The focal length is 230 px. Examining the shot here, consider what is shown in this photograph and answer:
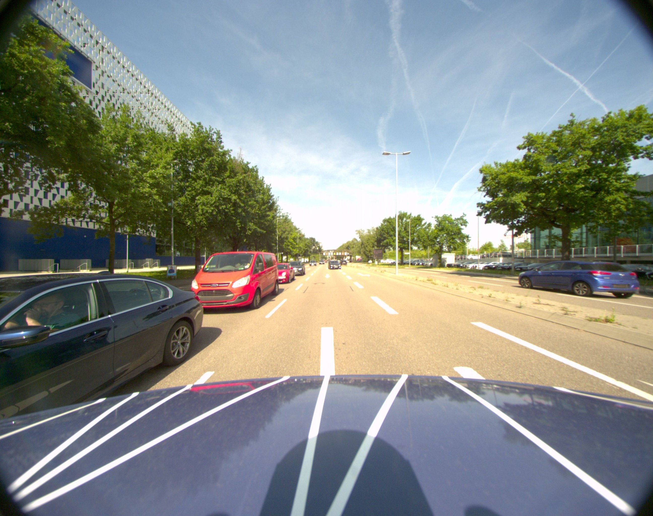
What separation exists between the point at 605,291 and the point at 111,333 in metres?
13.8

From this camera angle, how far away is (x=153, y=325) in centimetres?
304

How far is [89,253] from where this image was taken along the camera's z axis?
26.9 metres

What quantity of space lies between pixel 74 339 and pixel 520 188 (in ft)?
79.1

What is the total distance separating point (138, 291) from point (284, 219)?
51463mm

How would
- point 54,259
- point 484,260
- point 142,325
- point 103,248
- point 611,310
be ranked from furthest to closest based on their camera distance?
point 484,260, point 103,248, point 54,259, point 611,310, point 142,325

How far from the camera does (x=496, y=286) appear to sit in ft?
44.1

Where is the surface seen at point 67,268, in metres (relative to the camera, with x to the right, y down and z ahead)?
(-27.78, 0.89, 24.52)

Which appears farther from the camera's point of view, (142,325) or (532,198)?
(532,198)

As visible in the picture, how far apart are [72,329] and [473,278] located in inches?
911

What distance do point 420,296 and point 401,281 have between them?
19.3ft

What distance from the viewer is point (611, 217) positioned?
649 inches

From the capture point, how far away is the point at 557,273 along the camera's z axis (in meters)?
10.2

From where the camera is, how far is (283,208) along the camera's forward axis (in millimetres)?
54960

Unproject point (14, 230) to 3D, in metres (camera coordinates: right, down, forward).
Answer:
(-28.03, -2.71, 20.53)

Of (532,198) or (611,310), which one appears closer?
(611,310)

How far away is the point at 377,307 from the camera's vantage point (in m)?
7.67

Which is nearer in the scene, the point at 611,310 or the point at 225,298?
the point at 225,298

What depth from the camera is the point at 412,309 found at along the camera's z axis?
287 inches

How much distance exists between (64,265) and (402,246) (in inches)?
2285

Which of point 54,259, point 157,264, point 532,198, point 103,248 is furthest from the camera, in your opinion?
point 157,264

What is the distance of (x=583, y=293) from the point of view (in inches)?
358

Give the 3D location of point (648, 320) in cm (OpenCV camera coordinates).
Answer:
(823, 153, 590)
